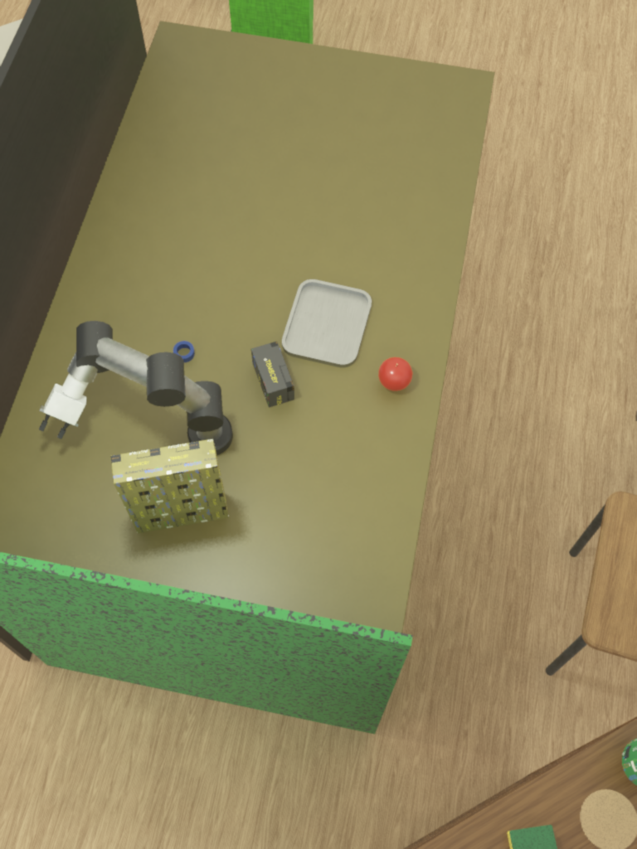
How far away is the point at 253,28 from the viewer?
3587 mm

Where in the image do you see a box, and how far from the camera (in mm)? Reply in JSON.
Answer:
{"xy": [171, 486], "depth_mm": 1873}

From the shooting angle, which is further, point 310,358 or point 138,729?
point 138,729

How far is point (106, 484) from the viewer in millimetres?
2113

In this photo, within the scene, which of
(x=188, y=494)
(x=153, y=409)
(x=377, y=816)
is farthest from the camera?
(x=377, y=816)

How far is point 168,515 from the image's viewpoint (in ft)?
6.575

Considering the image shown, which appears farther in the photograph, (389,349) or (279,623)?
(389,349)

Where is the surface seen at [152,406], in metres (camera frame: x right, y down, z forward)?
(-0.380, -0.041, 2.198)

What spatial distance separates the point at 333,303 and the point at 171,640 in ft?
2.870

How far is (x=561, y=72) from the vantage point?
387.7 cm

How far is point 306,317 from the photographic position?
230.2cm

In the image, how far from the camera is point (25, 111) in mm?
2133

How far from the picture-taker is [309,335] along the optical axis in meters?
2.281

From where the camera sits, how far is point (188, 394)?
6.341ft

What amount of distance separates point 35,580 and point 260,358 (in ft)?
2.249

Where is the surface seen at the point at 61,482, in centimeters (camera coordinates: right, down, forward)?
(-56.5, 12.7, 211.5)

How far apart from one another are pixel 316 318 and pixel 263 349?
7.33 inches

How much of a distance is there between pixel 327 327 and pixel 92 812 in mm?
1500
